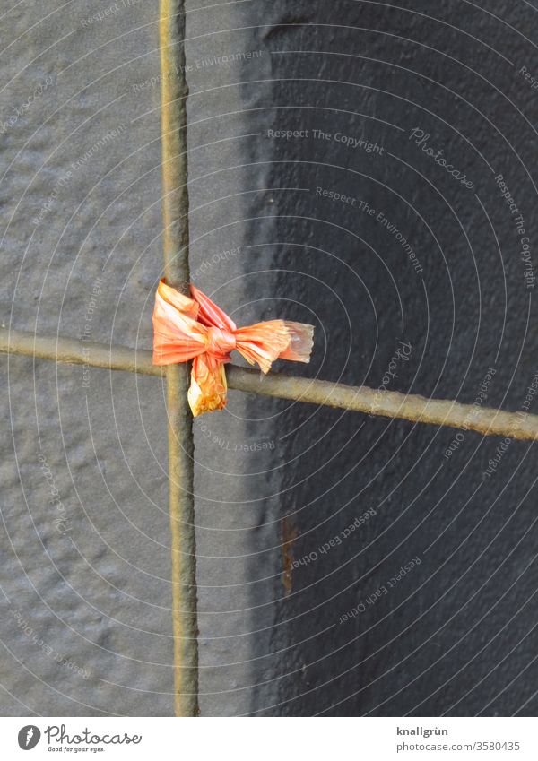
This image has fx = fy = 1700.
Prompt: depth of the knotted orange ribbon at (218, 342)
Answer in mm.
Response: 674 mm

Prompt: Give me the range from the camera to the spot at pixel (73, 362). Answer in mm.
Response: 697 mm

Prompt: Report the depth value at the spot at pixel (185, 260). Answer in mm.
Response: 680 mm

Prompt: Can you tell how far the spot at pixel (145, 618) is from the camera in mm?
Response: 729 mm

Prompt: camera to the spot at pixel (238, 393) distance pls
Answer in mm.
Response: 691 mm

